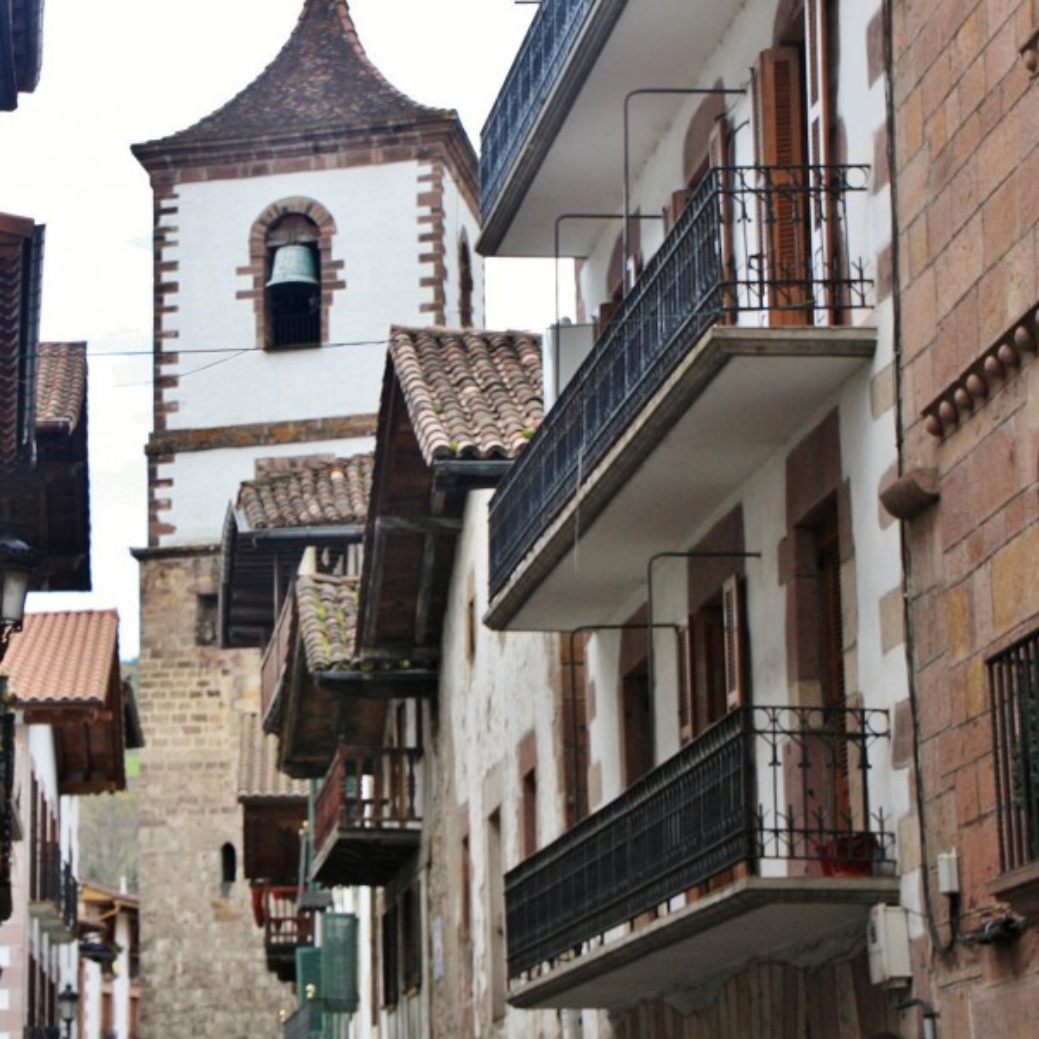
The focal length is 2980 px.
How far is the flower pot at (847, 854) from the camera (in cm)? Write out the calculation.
Edges: (818, 854), (876, 854)
Real size ~ 23.2 cm
Size in pixels = 876 - 818 = 58 px
Depth = focal length * real size / size in pixels = 2980 * 23.2 / 58 = 1192.0 cm
